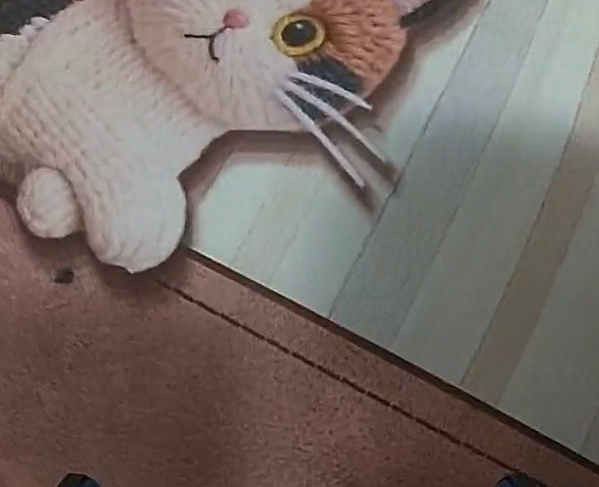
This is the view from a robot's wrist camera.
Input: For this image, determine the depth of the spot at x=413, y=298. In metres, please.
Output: 0.141 metres.
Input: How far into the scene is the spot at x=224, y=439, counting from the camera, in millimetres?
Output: 138 millimetres.
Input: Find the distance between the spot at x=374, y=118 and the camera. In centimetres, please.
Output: 15.6 centimetres.
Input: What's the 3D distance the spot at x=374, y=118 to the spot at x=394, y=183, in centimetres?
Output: 2.3 centimetres.
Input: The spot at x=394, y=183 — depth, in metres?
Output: 0.150 metres.
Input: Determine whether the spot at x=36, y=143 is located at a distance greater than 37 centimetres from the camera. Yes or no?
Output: No.
